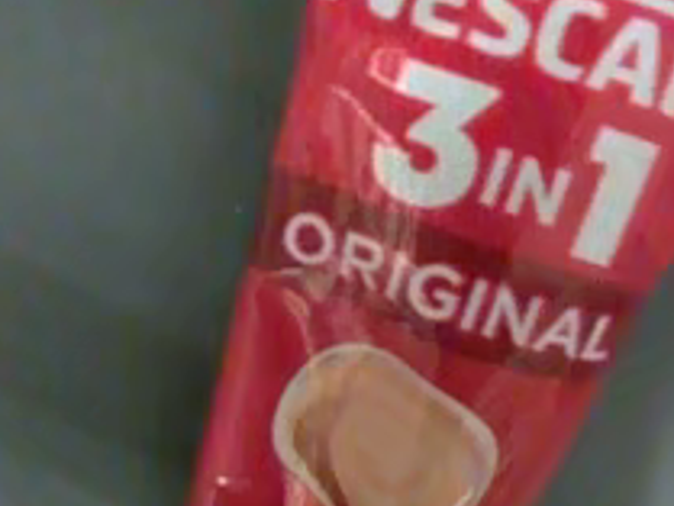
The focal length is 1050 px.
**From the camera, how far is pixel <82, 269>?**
8.2 centimetres.

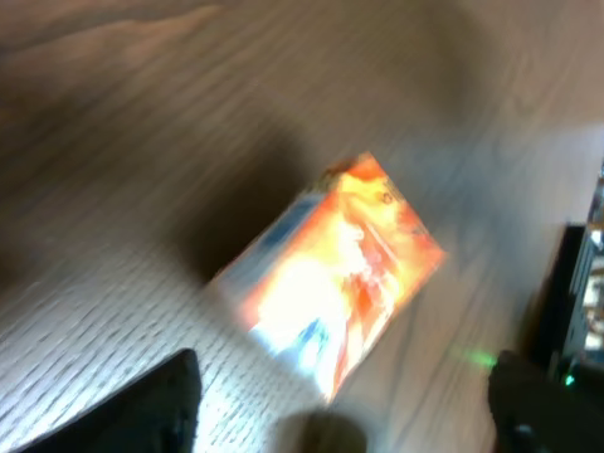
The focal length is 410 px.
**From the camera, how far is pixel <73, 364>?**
12.6 centimetres.

